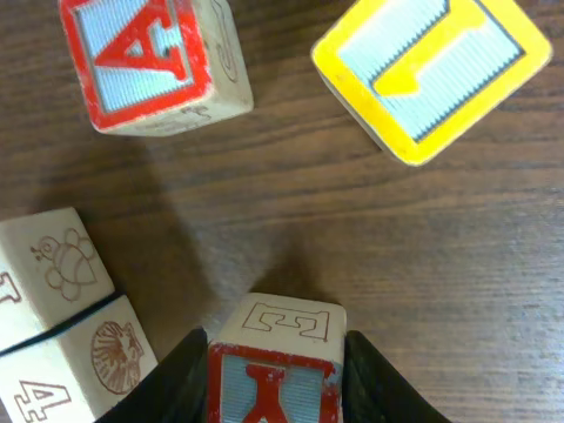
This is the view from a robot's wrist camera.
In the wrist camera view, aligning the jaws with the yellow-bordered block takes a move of 1.0 in to the right and 2.7 in up.
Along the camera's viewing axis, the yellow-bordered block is 2.6 in out.
